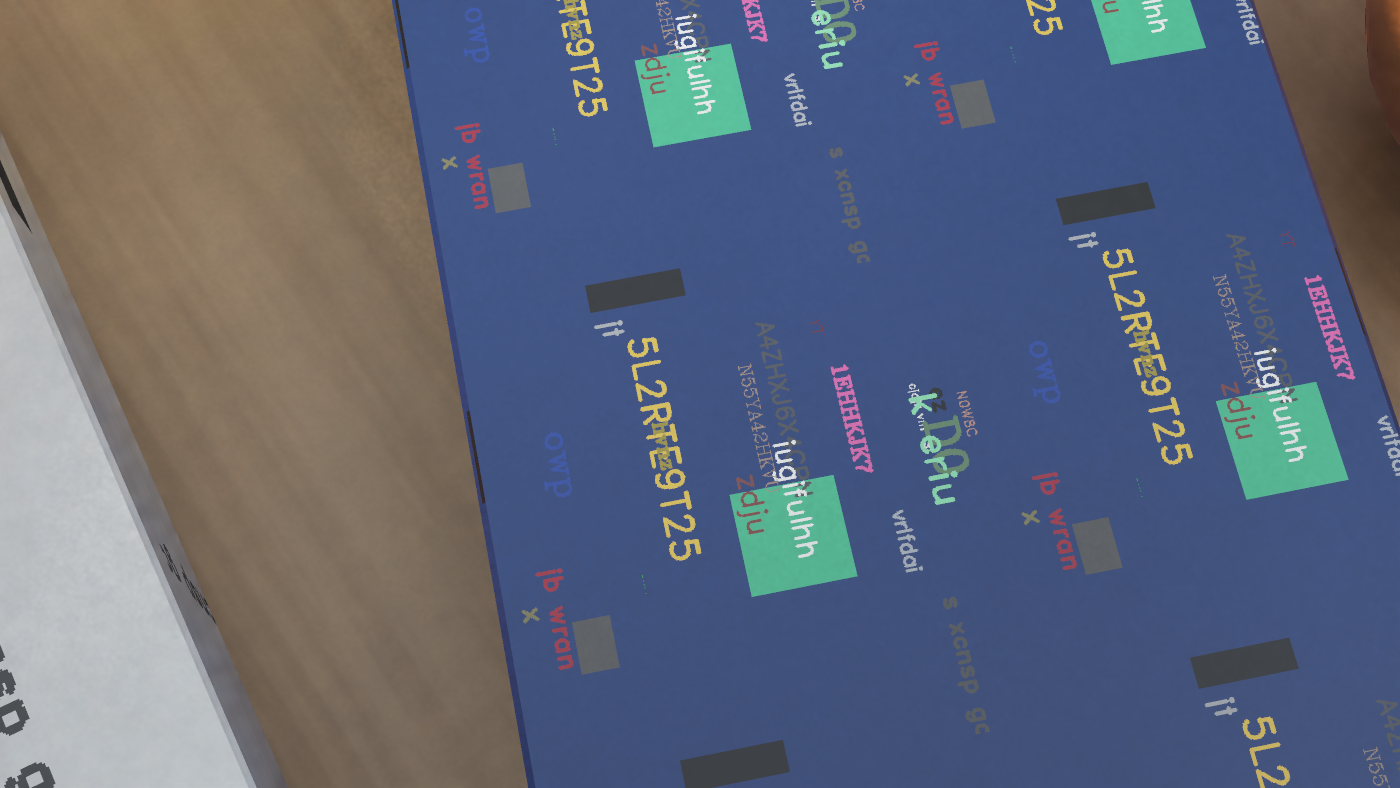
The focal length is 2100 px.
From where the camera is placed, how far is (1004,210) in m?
0.248

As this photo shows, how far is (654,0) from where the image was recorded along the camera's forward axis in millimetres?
259

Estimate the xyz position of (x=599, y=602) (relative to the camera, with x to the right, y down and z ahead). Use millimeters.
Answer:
(-11, 23, 231)

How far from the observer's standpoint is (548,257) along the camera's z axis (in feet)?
0.808

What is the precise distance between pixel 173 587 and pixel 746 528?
0.257ft

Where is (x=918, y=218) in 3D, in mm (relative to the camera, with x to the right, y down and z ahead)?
(26, -21, 248)

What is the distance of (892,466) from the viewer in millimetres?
237

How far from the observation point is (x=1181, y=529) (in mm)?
234

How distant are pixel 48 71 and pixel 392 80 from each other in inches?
2.13

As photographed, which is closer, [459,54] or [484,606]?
[459,54]

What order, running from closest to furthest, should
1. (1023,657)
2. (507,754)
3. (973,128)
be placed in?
(1023,657) → (973,128) → (507,754)

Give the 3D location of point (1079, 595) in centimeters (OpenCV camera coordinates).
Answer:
(4.2, 2.2, 23.2)

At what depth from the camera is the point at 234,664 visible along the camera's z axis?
29.6 centimetres

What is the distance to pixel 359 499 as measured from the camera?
304mm

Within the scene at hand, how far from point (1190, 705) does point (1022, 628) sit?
0.065ft

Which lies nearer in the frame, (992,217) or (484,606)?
(992,217)

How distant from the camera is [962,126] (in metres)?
0.252

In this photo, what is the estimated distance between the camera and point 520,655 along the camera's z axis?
0.229 meters

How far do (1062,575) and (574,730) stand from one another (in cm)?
5.6

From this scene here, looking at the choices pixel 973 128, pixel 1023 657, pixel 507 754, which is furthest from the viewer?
pixel 507 754

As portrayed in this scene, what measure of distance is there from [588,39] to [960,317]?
0.057 meters

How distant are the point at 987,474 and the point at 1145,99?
0.172 feet
